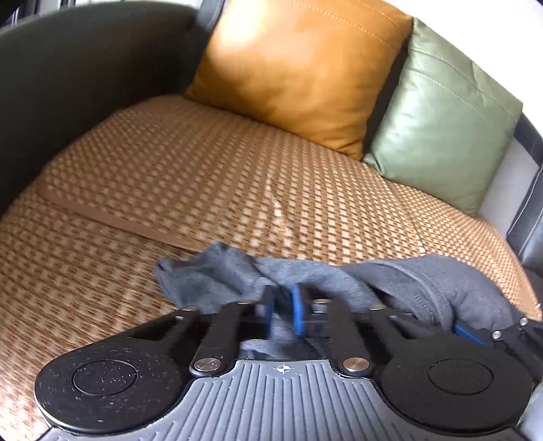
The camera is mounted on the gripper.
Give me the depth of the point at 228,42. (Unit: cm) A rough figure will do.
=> 40 centimeters
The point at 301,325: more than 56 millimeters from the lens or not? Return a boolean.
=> true
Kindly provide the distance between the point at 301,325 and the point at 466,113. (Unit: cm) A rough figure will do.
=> 61 centimeters
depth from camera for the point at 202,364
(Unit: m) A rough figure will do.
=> 0.06 meters
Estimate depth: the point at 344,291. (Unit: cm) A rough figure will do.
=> 15 centimeters
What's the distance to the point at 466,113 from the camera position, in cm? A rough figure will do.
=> 43 centimeters
